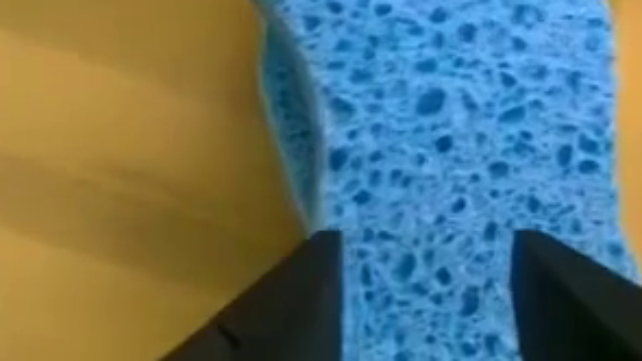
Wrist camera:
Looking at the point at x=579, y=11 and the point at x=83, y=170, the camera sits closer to the point at x=579, y=11.
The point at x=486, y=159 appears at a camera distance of 5 inches.
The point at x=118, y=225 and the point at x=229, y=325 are 4 inches apart.
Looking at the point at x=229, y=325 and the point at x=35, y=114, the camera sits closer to the point at x=229, y=325.
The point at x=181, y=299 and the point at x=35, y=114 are 2 inches apart.
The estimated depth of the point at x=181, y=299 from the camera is 7 inches.
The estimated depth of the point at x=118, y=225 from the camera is 7 inches.
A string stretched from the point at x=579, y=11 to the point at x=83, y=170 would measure 5 inches.
